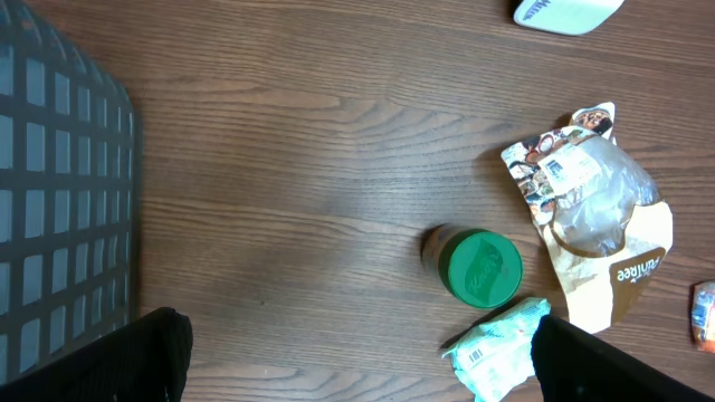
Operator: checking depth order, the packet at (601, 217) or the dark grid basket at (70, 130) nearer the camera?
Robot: the dark grid basket
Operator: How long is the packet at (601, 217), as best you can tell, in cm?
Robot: ~18.7cm
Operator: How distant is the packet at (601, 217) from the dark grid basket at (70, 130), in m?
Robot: ~0.445m
